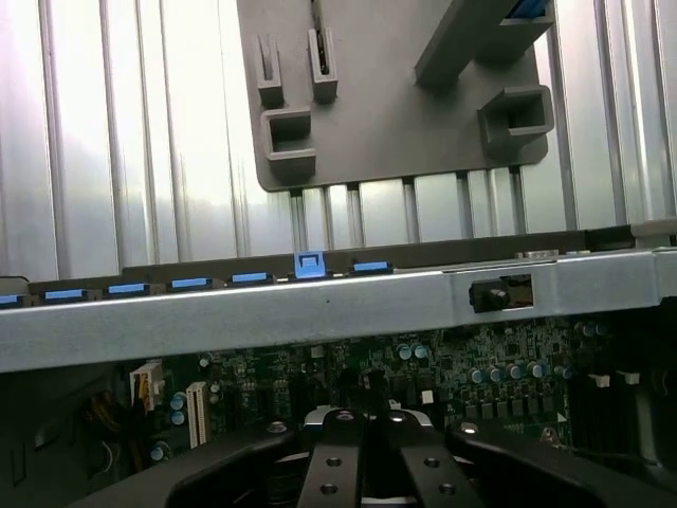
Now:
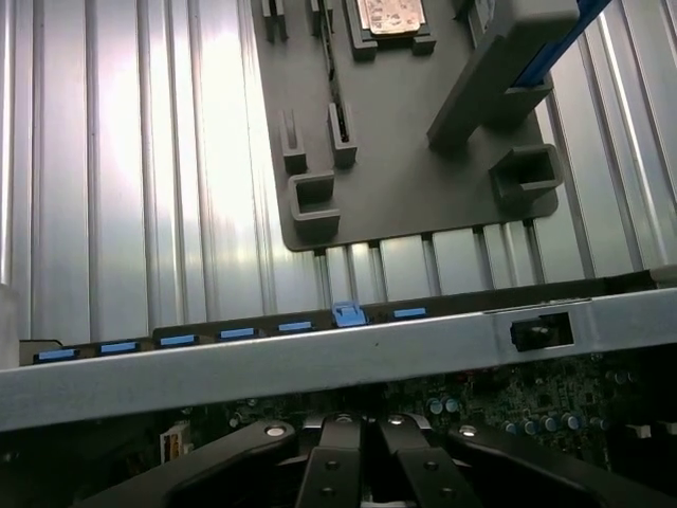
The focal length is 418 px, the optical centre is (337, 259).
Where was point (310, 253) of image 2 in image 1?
[286, 194]
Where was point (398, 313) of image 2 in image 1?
[358, 267]
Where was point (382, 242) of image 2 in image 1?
[361, 185]
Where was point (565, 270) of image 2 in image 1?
[547, 220]
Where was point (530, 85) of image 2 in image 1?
[529, 16]
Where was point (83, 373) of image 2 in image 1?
[19, 323]
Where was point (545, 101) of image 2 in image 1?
[546, 34]
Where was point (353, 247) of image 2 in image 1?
[331, 188]
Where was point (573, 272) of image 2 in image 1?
[555, 223]
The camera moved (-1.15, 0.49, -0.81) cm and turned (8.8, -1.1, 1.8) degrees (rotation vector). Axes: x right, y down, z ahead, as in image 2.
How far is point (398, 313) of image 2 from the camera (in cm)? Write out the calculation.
In image 1: (358, 267)
Lens distortion: small
Corrected for the turn = (358, 267) rotated by (-8.8, 1.1, -1.8) degrees = (368, 331)
Parallax in x = 368 - 398 = -30 px
Pixels from centre = 368 - 337 = 31 px
Depth = (focal length × move right - pixels from centre × move ahead) / parallax = (418 × (-1.15) - 31 × (-0.81)) / (-30) = (-480.7 - (-25.11)) / (-30) = -455.59 / (-30) = 15.2 cm
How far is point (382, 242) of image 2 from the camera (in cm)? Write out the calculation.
In image 1: (361, 185)
Lens distortion: small
Corrected for the turn = (361, 185) rotated by (-8.8, 1.1, -1.8) degrees = (367, 249)
Parallax in x = 367 - 382 = -15 px
Pixels from centre = 367 - 337 = 30 px
Depth = (focal length × move right - pixels from centre × move ahead) / parallax = (418 × (-1.15) - 30 × (-0.81)) / (-15) = (-480.7 - (-24.3)) / (-15) = -456.4 / (-15) = 30.4 cm
